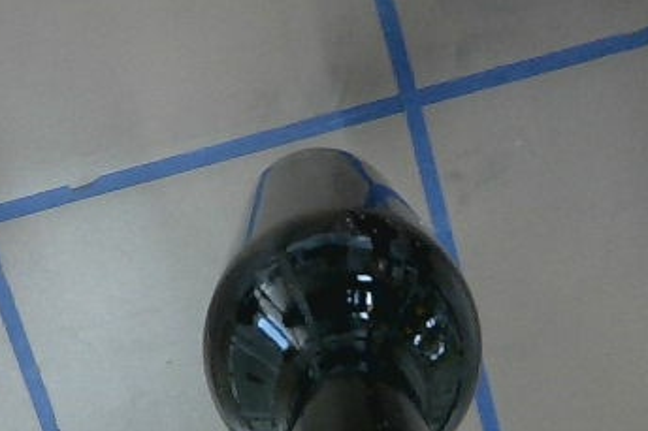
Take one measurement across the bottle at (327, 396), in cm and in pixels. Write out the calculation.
Actual size ≈ 6.5 cm
Endpoints: (213, 396), (471, 396)
Apparent size = 471 − 213 = 258 px
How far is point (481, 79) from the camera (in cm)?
46.5
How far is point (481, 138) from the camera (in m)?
0.47
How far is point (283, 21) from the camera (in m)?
0.46
